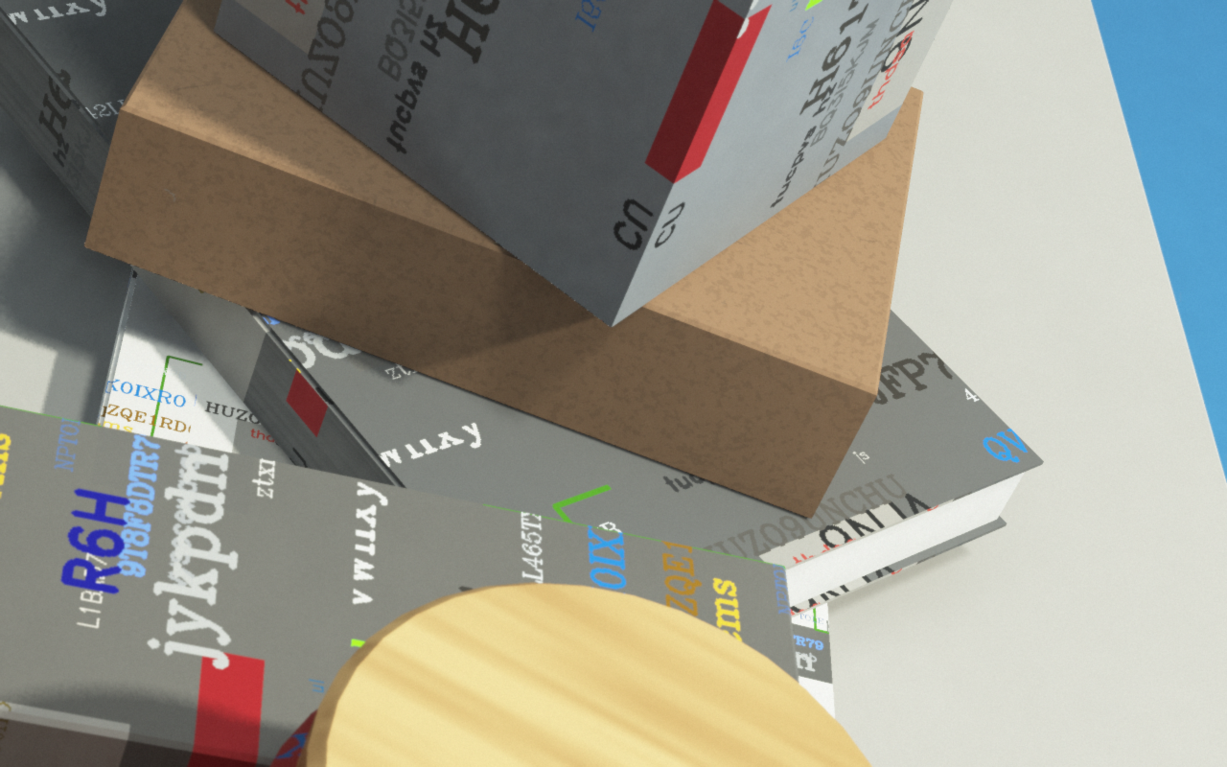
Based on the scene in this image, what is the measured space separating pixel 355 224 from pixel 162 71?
0.049m

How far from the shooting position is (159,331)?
570mm

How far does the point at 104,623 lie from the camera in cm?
40.5

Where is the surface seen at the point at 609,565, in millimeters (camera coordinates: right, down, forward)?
(-1, 30, 450)

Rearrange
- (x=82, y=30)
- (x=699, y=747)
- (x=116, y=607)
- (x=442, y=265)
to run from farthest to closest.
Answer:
1. (x=82, y=30)
2. (x=442, y=265)
3. (x=116, y=607)
4. (x=699, y=747)

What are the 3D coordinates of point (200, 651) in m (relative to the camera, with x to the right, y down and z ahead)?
(-0.062, 0.040, 0.408)

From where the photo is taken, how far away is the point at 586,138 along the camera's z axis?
0.507 meters

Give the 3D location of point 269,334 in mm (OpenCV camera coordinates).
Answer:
(-69, -10, 550)

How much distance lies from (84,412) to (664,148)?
0.477 ft

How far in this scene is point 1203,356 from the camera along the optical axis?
1.836 meters

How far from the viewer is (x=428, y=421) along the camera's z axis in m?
0.544

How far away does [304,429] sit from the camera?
548 millimetres

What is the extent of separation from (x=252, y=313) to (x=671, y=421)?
0.088m

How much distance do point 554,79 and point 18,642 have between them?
163mm

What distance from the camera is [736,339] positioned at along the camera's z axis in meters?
0.535

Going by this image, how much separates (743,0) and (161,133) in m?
0.124

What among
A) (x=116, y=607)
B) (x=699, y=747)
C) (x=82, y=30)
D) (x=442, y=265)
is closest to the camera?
(x=699, y=747)

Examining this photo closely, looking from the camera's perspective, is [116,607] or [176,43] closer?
[116,607]

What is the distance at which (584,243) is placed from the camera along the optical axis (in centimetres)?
51.8

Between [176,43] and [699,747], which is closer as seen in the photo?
[699,747]

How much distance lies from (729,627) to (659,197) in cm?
9.3

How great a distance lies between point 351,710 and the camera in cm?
33.3
